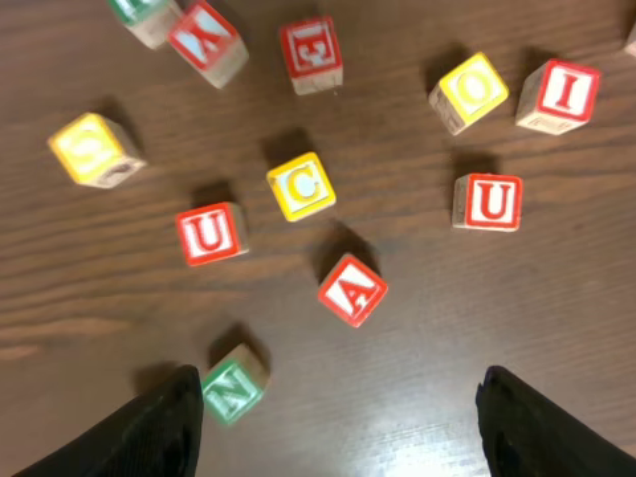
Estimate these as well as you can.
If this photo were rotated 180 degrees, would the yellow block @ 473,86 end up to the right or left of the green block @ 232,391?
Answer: left
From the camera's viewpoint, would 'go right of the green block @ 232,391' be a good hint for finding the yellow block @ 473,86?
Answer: yes
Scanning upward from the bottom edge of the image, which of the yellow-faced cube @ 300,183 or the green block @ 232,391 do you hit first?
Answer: the green block
